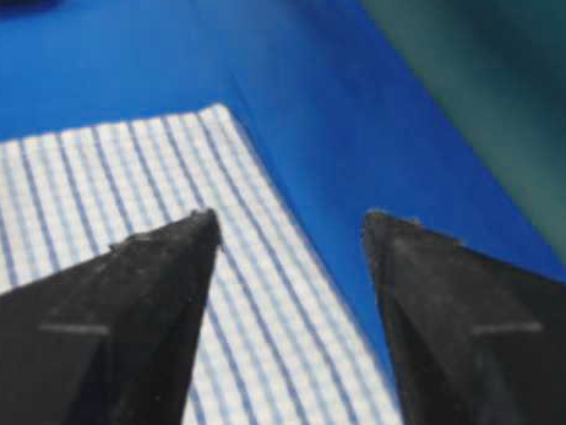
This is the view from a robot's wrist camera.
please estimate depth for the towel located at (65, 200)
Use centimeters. Roughly 45.3 centimeters.
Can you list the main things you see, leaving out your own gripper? Striped cloth, blue surface, green area
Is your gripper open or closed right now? Open
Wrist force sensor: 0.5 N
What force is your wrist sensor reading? 0.5 N
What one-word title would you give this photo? Cloth
